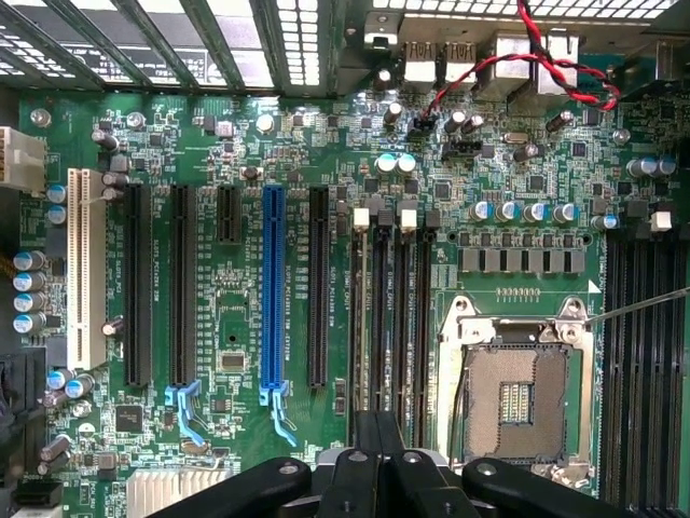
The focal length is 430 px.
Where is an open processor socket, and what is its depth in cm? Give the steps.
Position in the image: (516, 394)
Edges: (438, 390), (592, 391)
Span in pixels = sqrt((592 - 438)^2 + (391 - 390)^2) = 154 px
True span ≈ 7.7 cm
Distance = focal length * true span / span in pixels = 430 * 7.7 / 154 = 21.5 cm
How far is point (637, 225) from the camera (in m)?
0.189
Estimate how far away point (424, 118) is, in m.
0.180
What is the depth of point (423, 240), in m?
0.190
